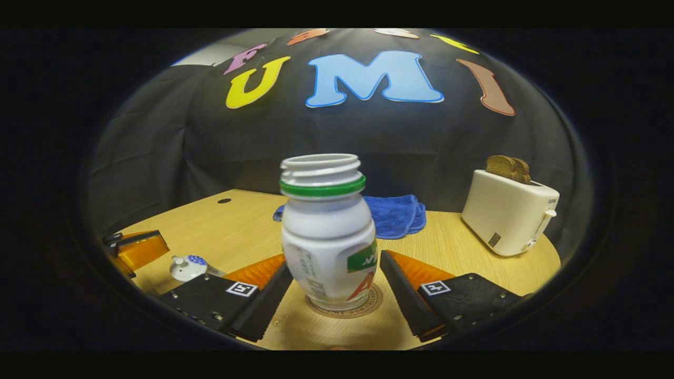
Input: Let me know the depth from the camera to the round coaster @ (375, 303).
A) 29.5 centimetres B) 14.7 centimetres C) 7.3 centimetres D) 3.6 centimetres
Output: B
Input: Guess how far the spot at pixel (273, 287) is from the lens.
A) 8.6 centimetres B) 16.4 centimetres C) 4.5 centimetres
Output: A
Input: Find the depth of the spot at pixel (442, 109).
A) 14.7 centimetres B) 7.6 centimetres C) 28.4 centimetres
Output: C
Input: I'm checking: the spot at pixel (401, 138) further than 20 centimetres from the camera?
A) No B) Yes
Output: B
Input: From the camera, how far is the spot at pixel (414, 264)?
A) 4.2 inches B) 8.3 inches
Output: A
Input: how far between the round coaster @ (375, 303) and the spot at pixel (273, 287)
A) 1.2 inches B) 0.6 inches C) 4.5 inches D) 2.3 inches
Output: C
